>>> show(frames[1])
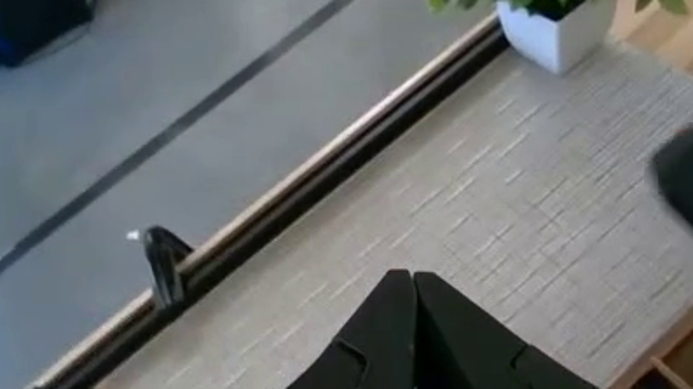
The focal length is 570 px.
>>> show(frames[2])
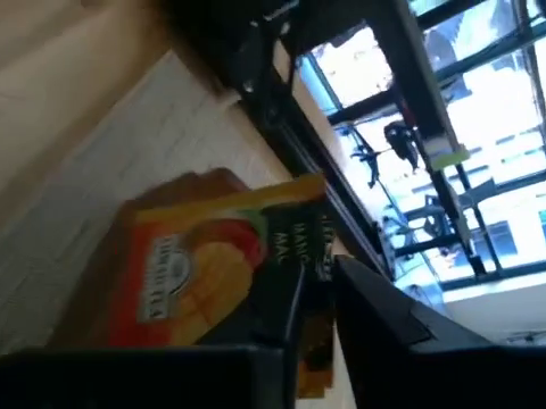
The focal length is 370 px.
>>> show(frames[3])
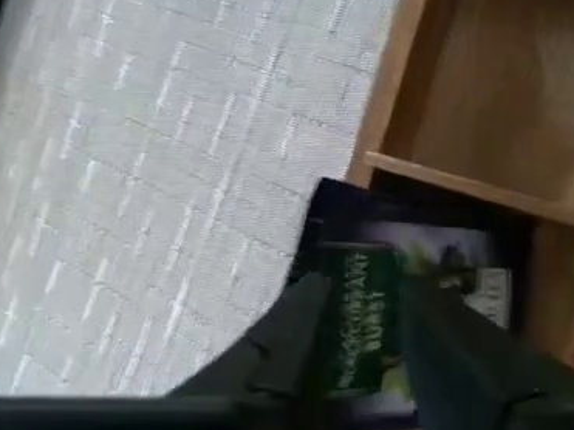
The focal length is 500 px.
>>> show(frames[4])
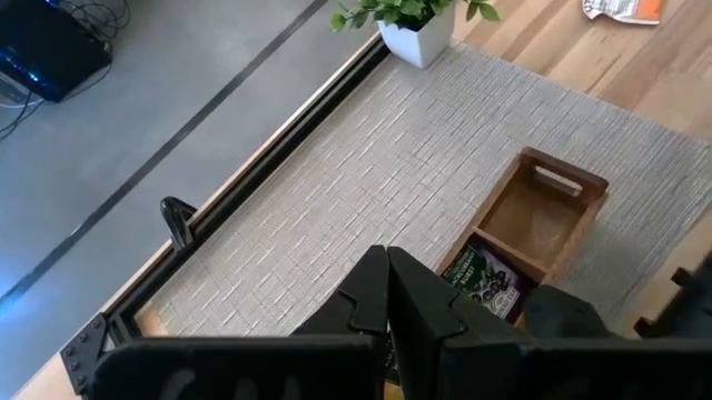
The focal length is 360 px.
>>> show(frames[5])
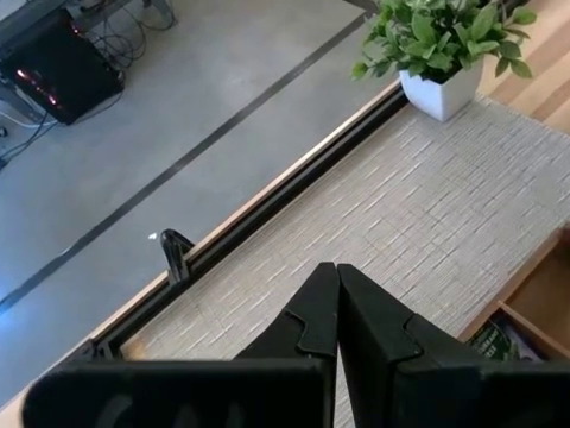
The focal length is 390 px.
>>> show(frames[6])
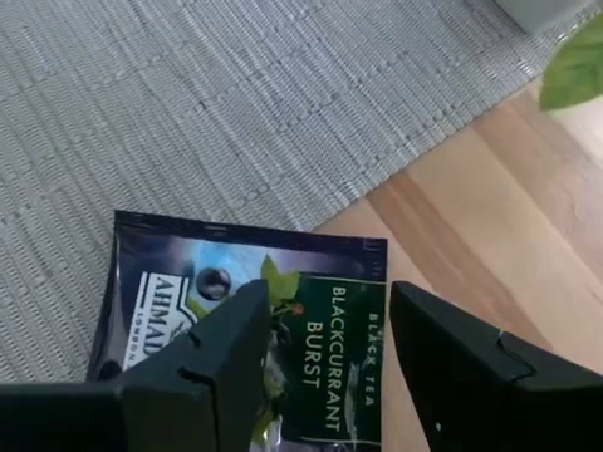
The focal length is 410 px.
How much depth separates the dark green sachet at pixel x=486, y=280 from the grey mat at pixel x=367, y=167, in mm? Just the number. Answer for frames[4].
130

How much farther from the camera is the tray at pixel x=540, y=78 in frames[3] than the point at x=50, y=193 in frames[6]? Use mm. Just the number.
63

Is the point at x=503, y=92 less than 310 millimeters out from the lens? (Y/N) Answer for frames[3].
Y

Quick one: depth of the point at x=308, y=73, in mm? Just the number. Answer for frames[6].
110

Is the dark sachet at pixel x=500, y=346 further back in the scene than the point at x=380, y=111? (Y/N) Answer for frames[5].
N

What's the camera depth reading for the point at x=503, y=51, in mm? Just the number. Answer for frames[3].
166

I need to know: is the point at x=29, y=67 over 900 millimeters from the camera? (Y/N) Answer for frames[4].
Y

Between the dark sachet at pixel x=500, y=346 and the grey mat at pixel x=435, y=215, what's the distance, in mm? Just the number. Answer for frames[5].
154

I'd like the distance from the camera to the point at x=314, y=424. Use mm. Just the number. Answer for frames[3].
79

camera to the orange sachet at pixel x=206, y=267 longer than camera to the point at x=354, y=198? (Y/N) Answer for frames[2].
N

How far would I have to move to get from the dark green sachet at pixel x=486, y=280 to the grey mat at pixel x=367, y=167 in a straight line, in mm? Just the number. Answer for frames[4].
190

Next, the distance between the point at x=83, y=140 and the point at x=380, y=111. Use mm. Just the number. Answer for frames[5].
2446

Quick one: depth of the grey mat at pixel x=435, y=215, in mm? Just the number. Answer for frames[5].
391

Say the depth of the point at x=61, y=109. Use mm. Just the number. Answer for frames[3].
269

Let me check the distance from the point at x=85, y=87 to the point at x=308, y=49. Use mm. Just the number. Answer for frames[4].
1557

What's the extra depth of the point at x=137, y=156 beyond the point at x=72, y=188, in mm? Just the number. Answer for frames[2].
38

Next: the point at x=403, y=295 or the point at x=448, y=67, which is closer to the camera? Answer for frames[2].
point at x=403, y=295

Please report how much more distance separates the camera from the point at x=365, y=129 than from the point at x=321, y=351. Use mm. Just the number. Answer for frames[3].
68

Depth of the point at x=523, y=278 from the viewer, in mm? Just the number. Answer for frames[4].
285

